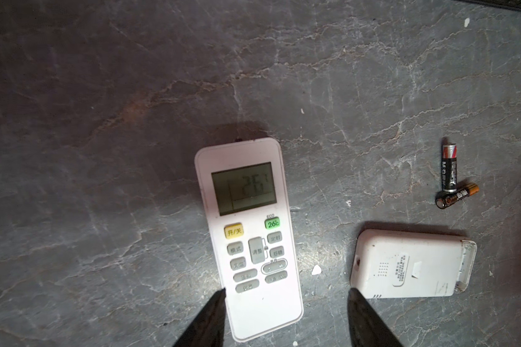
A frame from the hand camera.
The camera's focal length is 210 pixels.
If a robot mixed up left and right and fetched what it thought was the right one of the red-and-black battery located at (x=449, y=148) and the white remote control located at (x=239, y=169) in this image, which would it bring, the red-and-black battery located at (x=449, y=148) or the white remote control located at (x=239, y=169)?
the white remote control
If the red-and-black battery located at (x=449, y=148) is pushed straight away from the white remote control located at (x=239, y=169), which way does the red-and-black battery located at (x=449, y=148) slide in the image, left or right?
right
